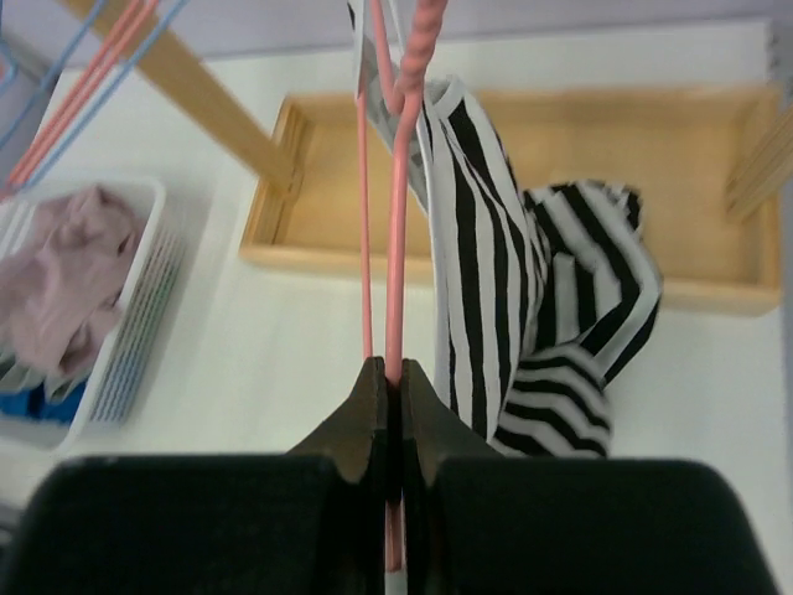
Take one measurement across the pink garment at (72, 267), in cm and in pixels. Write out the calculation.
Real size ≈ 21.2 cm
Endpoints: (19, 359), (114, 197)
Size in pixels = √((114 − 19)² + (359 − 197)²) = 188 px
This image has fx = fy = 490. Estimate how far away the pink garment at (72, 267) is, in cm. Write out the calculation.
Depth = focal length × real size / size in pixels = 490 × 21.2 / 188 = 55.3 cm
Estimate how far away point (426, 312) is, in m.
0.565
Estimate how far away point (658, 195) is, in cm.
53.3
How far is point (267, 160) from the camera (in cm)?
57.7
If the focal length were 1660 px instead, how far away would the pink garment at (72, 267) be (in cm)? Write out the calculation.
Depth = focal length × real size / size in pixels = 1660 × 21.2 / 188 = 187.2 cm
